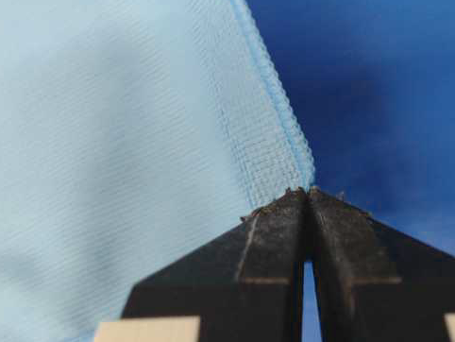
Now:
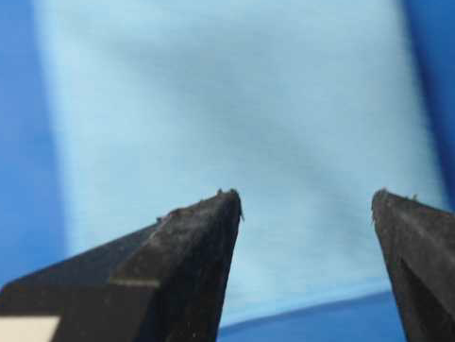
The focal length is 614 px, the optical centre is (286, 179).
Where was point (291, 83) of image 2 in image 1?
out of view
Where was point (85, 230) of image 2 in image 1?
out of view
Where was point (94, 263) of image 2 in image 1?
on the gripper
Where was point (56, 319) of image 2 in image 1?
on the gripper
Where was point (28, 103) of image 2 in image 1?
out of view
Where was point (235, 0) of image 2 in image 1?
out of view
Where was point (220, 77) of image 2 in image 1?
out of view
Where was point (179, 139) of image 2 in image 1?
out of view
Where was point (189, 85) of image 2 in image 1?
out of view
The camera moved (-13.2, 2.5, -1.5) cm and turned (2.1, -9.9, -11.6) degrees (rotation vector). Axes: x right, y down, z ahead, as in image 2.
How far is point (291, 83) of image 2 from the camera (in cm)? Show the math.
Match in image 1: out of view, so can't triangulate
Estimated depth ≈ 23.9 cm
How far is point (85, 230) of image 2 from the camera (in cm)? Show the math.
Match in image 1: out of view, so can't triangulate
Estimated depth ≈ 24.6 cm
